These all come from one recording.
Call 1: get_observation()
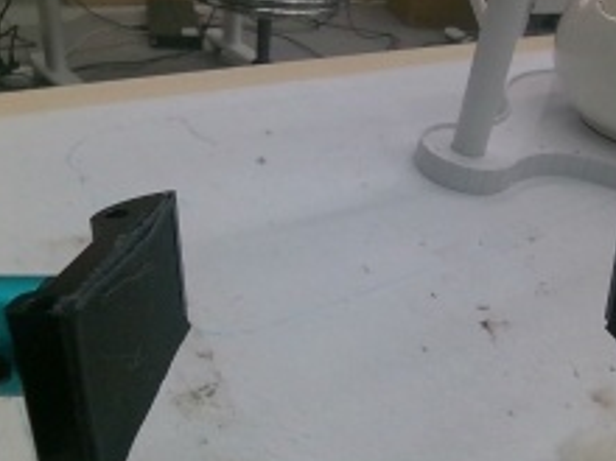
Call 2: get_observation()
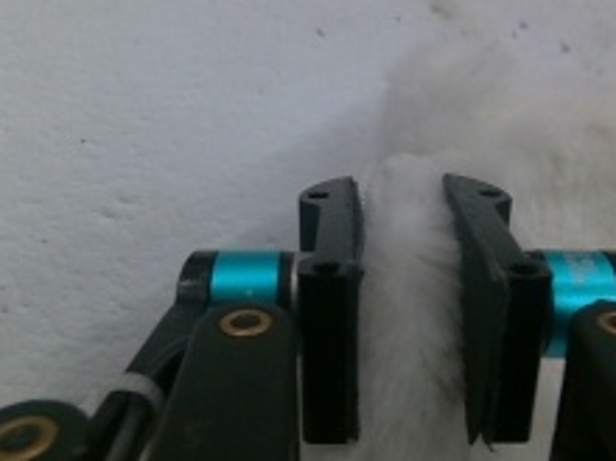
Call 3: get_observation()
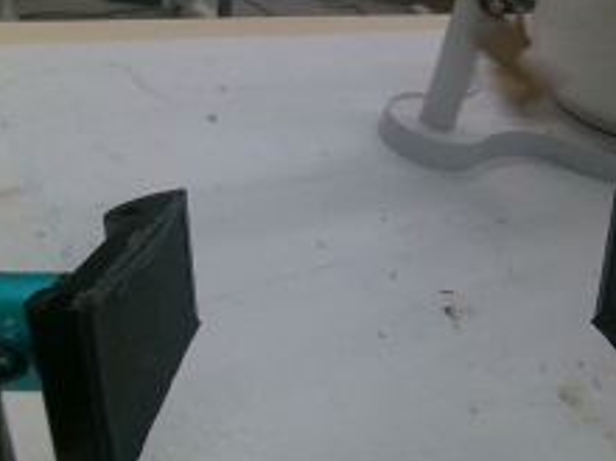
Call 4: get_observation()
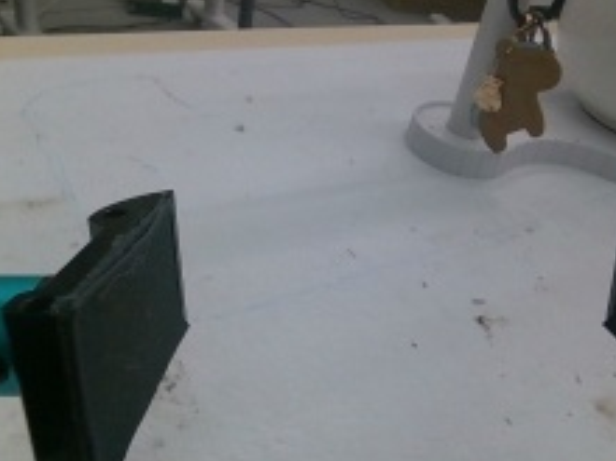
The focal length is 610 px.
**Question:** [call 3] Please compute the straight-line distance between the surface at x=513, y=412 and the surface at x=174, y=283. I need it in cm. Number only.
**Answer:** 14.5

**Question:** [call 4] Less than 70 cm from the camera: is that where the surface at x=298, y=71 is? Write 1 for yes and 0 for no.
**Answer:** 1

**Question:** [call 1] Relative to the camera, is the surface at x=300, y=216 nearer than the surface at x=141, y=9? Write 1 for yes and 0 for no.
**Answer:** 1

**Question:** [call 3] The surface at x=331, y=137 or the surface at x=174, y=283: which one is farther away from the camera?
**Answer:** surface at x=331, y=137

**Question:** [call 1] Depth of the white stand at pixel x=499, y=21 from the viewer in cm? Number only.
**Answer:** 30.2

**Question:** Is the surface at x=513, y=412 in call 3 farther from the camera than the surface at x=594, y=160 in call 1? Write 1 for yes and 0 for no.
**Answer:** 0

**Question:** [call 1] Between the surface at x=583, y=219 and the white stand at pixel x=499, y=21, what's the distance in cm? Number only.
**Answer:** 11.8

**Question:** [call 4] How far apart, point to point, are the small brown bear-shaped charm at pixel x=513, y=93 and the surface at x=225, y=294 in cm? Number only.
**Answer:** 16.9

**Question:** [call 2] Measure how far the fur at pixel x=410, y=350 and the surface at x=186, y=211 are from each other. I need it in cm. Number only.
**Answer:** 5.3

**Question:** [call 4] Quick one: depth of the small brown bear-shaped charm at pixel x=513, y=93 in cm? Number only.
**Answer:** 28.5

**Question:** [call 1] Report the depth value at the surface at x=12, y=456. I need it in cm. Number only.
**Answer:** 18.7

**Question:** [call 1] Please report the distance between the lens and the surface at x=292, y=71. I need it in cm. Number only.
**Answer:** 45.5

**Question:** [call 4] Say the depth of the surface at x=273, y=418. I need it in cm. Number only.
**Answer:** 18.1

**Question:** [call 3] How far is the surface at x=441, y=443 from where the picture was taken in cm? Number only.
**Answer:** 18.5

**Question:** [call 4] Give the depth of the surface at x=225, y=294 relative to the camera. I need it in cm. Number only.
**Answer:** 21.8

